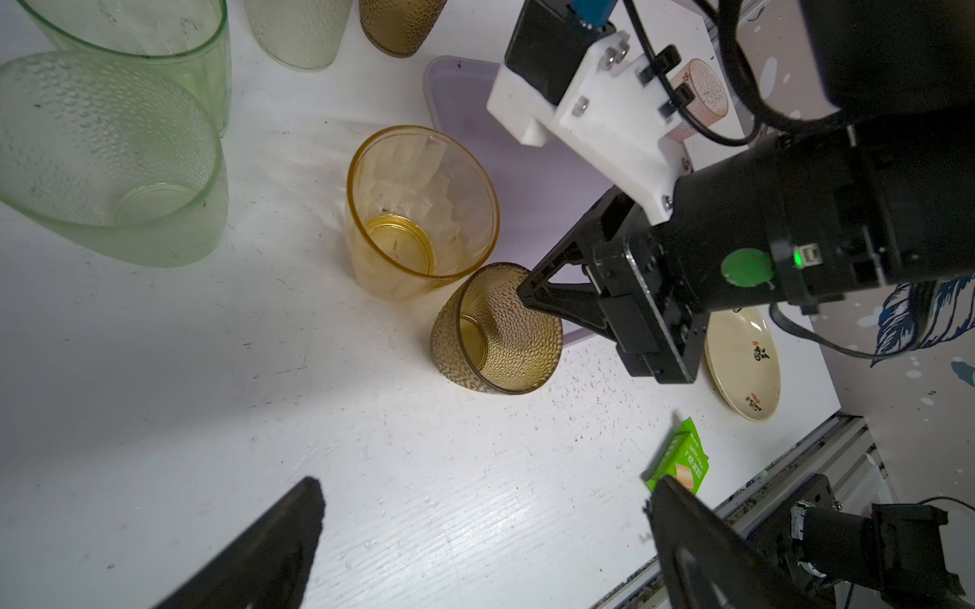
Estimate from the photo: is the green snack packet more than 7 inches from the gripper's fingertips in a straight line? Answer in JSON.
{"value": true}

Hey, the gripper's getting a bit close to the lilac tray at 455,79 — which way should it scoot sideways to line up? Answer in JSON.
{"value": "left"}

I need the image direction: is the green snack packet up or down from the lilac tray at 455,79 in this shot? Answer in JSON.
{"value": "down"}

